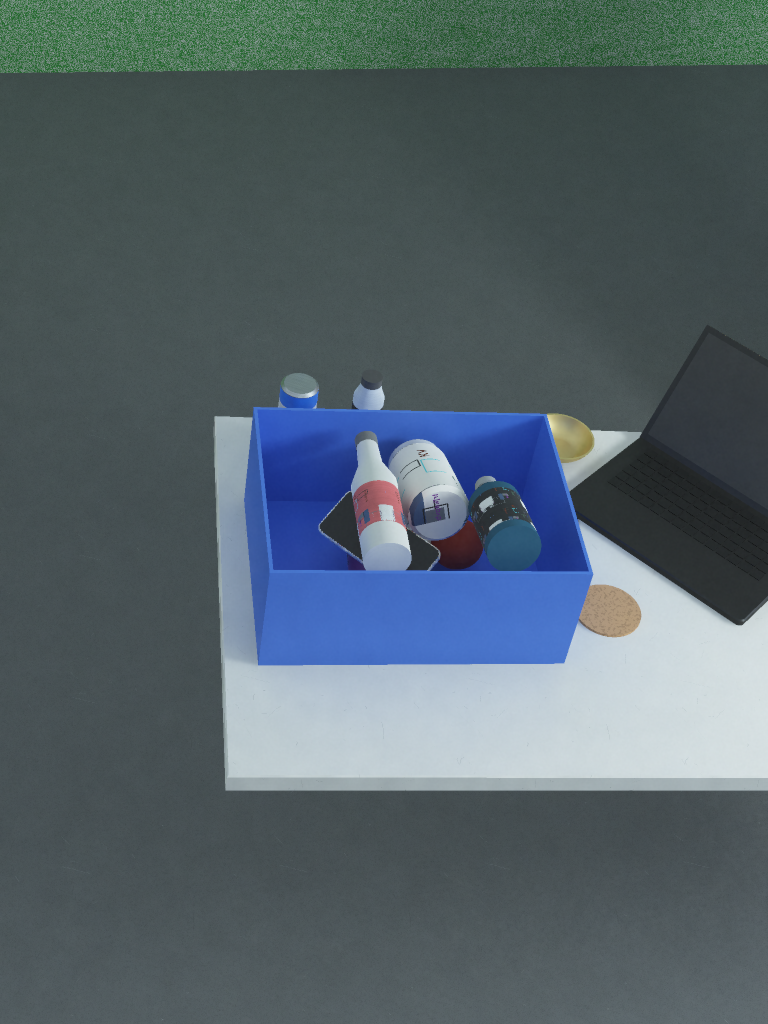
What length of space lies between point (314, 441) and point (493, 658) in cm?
38.1

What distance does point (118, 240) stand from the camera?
3874 mm

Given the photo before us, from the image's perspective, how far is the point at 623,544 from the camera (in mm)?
2250

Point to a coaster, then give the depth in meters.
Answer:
[610,611], 2.160 meters

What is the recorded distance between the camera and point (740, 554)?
2.263 metres

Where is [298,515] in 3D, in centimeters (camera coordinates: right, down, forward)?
(-11.8, 0.5, 221.3)

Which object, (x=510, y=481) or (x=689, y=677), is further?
(x=510, y=481)

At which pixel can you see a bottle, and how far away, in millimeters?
(503,525), 1961 millimeters

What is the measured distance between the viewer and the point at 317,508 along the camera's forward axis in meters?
2.228

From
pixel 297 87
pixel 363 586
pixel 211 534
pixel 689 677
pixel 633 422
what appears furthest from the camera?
pixel 297 87

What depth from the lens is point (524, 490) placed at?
89.35 inches

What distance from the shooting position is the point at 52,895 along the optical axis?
2.575 m

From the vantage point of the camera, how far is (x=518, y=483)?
7.419 feet

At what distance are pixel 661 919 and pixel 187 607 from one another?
3.432 ft

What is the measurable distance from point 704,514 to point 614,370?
149.7 cm

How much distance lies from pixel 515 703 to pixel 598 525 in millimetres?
356

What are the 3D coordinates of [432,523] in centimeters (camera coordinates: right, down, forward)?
(6.2, 1.5, 206.1)

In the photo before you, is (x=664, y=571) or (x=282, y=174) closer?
(x=664, y=571)

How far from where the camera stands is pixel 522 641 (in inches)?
80.48
